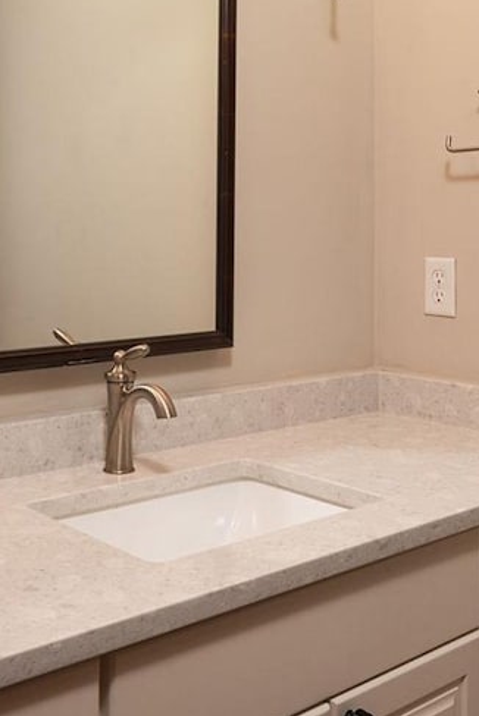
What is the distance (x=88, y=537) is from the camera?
1.21 meters

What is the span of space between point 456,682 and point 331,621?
0.32 m

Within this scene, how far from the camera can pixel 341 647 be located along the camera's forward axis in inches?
49.0

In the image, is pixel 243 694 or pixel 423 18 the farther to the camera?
pixel 423 18

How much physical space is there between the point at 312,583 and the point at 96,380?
0.60m

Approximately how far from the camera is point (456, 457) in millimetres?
1686

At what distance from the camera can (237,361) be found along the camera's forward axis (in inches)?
73.0

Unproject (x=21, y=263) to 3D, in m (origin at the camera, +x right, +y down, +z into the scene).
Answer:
(-0.34, -0.15, 1.47)

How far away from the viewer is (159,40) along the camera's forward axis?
1637 mm

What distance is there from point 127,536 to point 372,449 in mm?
501

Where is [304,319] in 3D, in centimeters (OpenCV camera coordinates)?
(13, -8, 198)

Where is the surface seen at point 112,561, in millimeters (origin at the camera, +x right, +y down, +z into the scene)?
(-149, 237, 1124)

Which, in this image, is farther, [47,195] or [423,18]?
[423,18]

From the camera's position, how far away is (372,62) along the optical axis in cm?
208

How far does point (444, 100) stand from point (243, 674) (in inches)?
51.3

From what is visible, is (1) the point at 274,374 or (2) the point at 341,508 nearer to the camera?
(2) the point at 341,508

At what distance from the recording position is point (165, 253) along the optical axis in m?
1.69

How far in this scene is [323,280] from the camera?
201 cm

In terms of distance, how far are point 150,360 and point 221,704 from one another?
28.7 inches

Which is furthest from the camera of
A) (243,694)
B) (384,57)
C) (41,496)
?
(384,57)

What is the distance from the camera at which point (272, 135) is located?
1.88m

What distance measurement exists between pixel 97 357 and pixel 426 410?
77 centimetres

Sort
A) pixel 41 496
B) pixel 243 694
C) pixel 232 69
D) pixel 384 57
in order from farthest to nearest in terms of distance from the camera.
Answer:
pixel 384 57 > pixel 232 69 > pixel 41 496 > pixel 243 694
